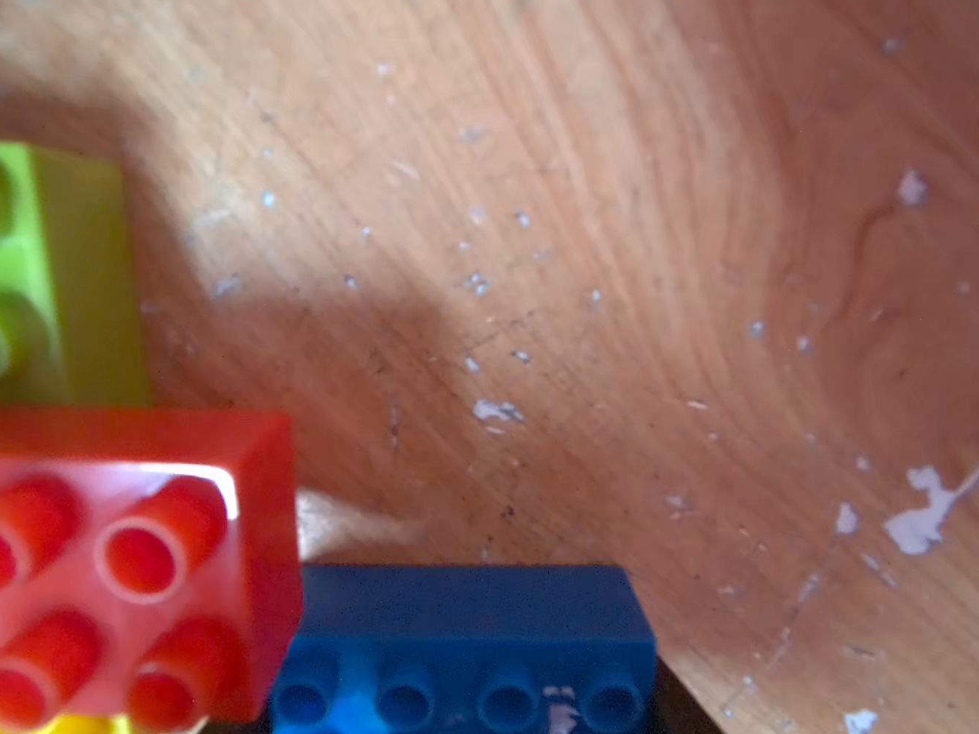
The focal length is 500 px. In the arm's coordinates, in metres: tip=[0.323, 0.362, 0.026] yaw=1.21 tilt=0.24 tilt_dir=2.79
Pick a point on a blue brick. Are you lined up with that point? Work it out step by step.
Blue brick: pixel (460, 686)
Going straight down, the gripper lands at: (464, 681)
Offset right in the picture ≈ 0.000 m
Offset up in the picture ≈ 0.012 m
Picture right, in the arm's axes = (cos(yaw), sin(yaw)) = (cos(1.21), sin(1.21)) = (0.353, 0.936)
Picture up, in the arm's axes = (-sin(yaw), cos(yaw)) = (-0.936, 0.353)
Move = offset right × picture right + offset up × picture up = 0.000 × (0.353, 0.936) + 0.012 × (-0.936, 0.353) = (-0.011, 0.004) m
Target = tip + move = (0.323, 0.362) + (-0.011, 0.004) = (0.312, 0.366) m
Length of the move = √((-0.011)² + 0.004²) = 0.012 m
Lined up (within 0.02 m)? 0.012 < 0.02, so yes
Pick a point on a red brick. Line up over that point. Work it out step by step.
Red brick: pixel (21, 570)
Going straight down, the gripper lands at: (464, 681)
Offset right in the picture ≈ -0.046 m
Offset up in the picture ≈ 0.043 m
Picture right, in the arm's axes = (cos(yaw), sin(yaw)) = (cos(1.21), sin(1.21)) = (0.353, 0.936)
Picture up, in the arm's axes = (-sin(yaw), cos(yaw)) = (-0.936, 0.353)
Move = offset right × picture right + offset up × picture up = -0.046 × (0.353, 0.936) + 0.043 × (-0.936, 0.353) = (-0.056, -0.028) m
Target = tip + move = (0.323, 0.362) + (-0.056, -0.028) = (0.267, 0.334) m
Length of the move = √((-0.056)² + (-0.028)²) = 0.063 m
Already lined up (within 0.02 m)? 0.063 ≥ 0.02, so no
